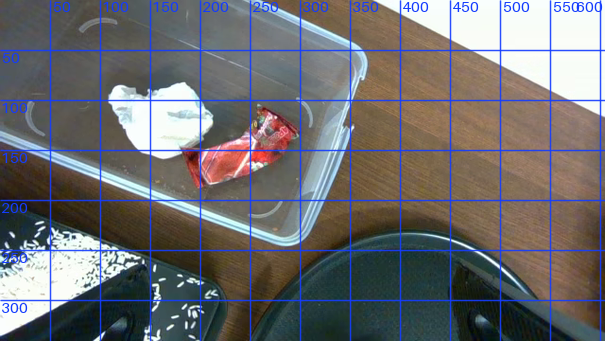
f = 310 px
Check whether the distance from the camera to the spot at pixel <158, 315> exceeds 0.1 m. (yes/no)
Yes.
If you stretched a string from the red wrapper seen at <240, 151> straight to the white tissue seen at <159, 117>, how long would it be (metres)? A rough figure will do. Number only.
0.08
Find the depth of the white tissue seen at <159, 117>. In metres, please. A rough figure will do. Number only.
0.29
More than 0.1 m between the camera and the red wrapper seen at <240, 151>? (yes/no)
Yes.
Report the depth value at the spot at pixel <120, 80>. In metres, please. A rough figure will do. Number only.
0.33
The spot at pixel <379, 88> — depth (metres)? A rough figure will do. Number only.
0.39
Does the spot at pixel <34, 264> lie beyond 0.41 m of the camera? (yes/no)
No.
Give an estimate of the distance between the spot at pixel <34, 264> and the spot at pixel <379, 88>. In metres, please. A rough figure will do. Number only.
0.40
